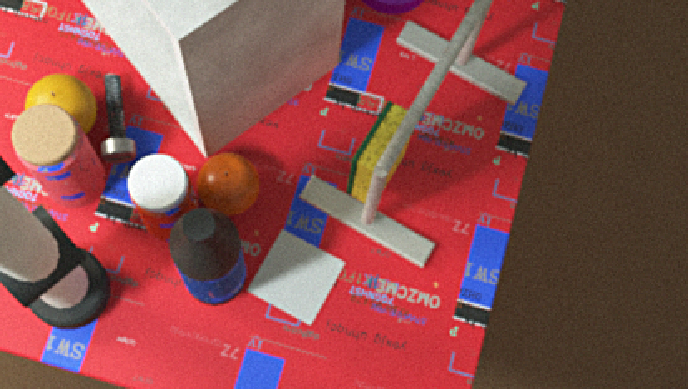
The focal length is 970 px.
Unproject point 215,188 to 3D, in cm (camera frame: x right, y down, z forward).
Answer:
(-13.9, -0.6, 104.6)

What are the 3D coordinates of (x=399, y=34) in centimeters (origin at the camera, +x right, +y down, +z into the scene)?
(6.7, -19.3, 117.9)

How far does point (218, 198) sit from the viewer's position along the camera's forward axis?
3.440 feet

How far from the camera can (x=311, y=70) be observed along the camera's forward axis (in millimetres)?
1116

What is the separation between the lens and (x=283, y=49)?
1007 millimetres

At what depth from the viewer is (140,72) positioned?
1137mm

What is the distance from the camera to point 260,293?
1.073 meters

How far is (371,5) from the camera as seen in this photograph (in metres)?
1.182

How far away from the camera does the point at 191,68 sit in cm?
89.7

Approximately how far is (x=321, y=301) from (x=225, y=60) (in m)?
0.298

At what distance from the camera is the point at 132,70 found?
1147 millimetres

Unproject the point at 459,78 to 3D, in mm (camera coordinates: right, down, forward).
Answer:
(137, -138, 1166)

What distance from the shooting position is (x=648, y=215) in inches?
78.45
